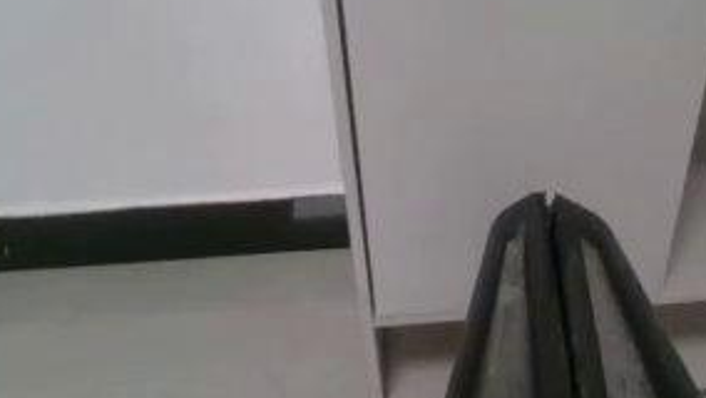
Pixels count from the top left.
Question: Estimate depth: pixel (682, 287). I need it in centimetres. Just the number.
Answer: 68

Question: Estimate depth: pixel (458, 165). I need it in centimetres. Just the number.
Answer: 58

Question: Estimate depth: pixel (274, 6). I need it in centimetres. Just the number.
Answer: 81

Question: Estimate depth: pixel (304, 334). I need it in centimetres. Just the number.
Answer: 88

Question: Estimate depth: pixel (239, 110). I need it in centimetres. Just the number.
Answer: 88

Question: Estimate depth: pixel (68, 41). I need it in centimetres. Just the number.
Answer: 84

